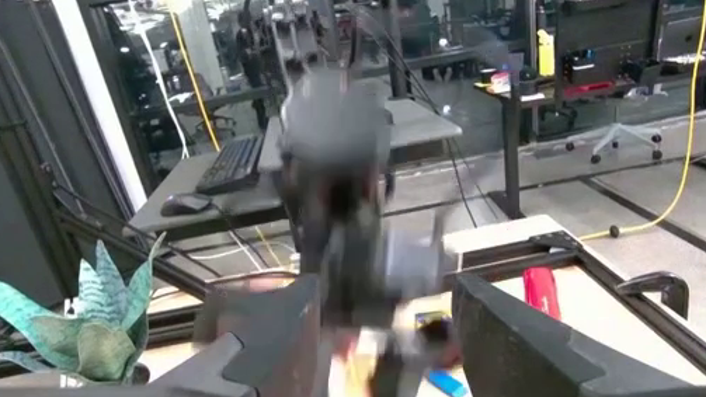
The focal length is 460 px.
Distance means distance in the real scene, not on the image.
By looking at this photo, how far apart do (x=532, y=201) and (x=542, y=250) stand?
248.8 centimetres

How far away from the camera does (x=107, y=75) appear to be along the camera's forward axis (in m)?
3.23

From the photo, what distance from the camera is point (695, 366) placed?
0.47m

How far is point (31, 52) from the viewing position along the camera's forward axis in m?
2.67

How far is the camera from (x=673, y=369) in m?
0.48

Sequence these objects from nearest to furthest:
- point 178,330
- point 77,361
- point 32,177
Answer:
point 77,361
point 32,177
point 178,330

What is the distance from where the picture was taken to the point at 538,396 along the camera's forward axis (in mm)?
67

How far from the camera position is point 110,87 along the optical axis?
3.24 meters

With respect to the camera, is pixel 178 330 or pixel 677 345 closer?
pixel 677 345

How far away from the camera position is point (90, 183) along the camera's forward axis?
9.766 ft

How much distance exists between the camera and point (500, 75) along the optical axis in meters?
2.75

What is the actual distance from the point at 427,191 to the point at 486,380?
3.35 meters

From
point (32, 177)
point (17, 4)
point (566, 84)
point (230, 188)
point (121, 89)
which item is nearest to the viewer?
point (32, 177)

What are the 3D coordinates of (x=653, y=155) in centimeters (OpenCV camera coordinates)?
(224.3, -32.3, 340.6)

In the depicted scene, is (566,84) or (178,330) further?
(566,84)

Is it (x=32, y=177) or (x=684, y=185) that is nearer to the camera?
(x=32, y=177)

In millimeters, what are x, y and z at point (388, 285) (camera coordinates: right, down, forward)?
(20, 50, 260)

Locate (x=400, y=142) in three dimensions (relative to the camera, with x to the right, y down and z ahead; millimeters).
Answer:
(106, -124, 1020)

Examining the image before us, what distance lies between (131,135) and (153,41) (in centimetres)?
71.8

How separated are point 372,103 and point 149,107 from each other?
3.65 m

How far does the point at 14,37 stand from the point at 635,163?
4.15m

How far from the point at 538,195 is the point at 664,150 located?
1175mm

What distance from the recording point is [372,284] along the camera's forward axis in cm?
25.4
